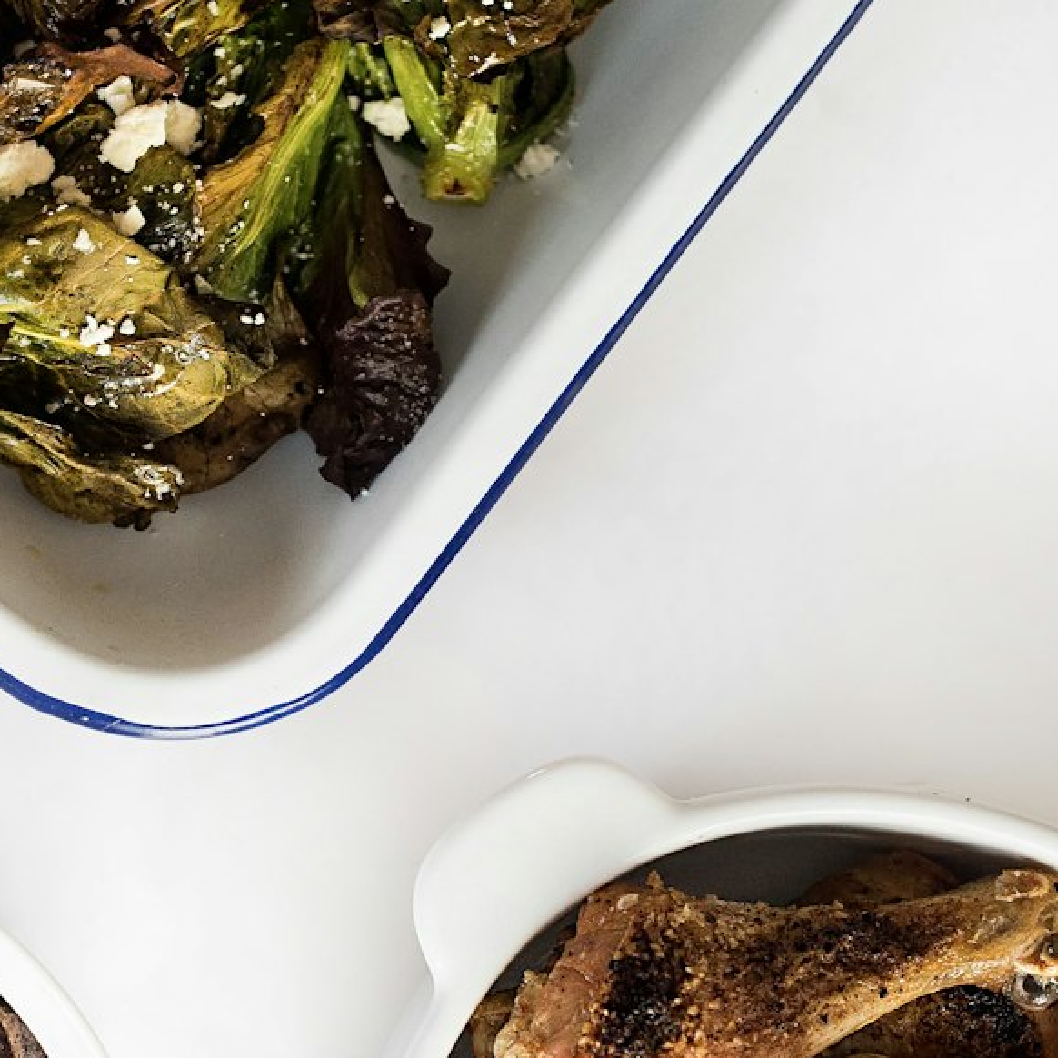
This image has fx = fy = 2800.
the depth at the bowl handle located at 529,862, in inches?
=> 22.5
How long is the bowl handle located at 529,862 from one end to the other, in inches?
=> 2.2
